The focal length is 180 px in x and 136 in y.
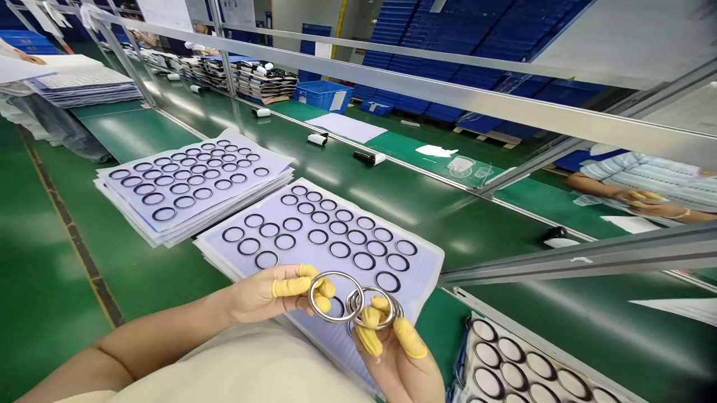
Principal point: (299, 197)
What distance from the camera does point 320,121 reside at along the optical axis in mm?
1369

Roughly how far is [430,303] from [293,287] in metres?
0.574

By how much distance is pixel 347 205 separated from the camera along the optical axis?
0.560 m

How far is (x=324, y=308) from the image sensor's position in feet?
0.554

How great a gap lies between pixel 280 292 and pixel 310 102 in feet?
6.338

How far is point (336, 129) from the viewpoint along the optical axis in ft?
4.105

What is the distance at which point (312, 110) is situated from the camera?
1581 millimetres

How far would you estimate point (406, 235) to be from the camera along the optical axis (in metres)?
0.496

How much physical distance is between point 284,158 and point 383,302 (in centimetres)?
64.6

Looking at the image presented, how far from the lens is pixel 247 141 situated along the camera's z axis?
79.3 centimetres

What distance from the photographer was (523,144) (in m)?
3.373

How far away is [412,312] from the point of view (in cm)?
36.9

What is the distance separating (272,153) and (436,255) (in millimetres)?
709

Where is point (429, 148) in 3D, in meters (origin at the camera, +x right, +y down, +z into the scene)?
(0.849, -0.426, 1.156)

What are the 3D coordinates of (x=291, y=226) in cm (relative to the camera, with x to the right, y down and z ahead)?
(-2.4, 10.5, 48.8)

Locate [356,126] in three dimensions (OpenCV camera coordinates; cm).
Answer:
(41.8, -70.1, 130.6)

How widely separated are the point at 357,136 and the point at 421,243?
983mm

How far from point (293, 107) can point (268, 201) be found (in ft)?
4.803
